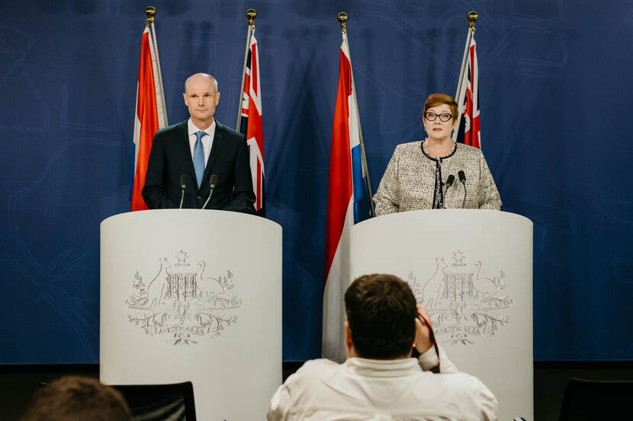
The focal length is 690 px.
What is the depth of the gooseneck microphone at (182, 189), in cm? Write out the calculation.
Edges: (183, 175), (182, 208)
Actual size parallel to the image plane ≈ 16.0 cm
Size in pixels = sqrt((183 - 182)^2 + (208 - 175)^2) = 33 px
Depth = focal length * actual size / size in pixels = 690 * 16.0 / 33 = 334.5 cm
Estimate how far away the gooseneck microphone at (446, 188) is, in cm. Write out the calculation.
Edges: (453, 175), (442, 208)
Actual size parallel to the image plane ≈ 17.8 cm
Size in pixels = sqrt((453 - 442)^2 + (208 - 175)^2) = 35 px
Depth = focal length * actual size / size in pixels = 690 * 17.8 / 35 = 350.9 cm
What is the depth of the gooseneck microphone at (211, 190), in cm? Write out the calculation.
Edges: (215, 174), (204, 209)
Actual size parallel to the image plane ≈ 18.2 cm
Size in pixels = sqrt((215 - 204)^2 + (209 - 174)^2) = 37 px
Depth = focal length * actual size / size in pixels = 690 * 18.2 / 37 = 339.4 cm
